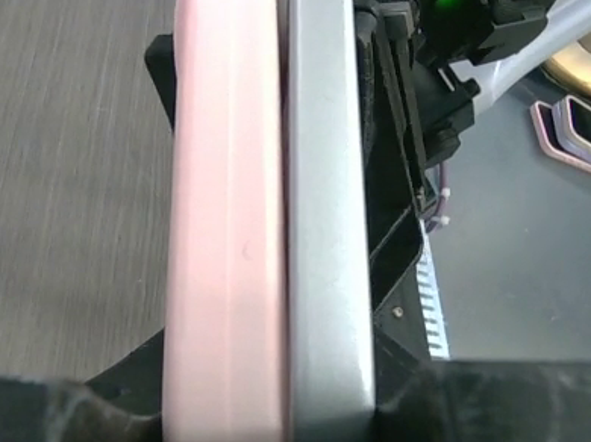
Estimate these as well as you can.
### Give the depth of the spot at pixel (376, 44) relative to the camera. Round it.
17 cm.

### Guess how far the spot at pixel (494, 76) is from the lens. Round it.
42 cm.

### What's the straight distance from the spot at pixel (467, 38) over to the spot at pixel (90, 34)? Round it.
33 cm.

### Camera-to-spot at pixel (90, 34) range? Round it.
48 cm.

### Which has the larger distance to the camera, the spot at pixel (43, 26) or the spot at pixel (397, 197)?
The spot at pixel (43, 26).

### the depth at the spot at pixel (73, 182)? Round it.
41 cm.

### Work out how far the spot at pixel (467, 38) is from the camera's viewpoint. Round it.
28 cm.

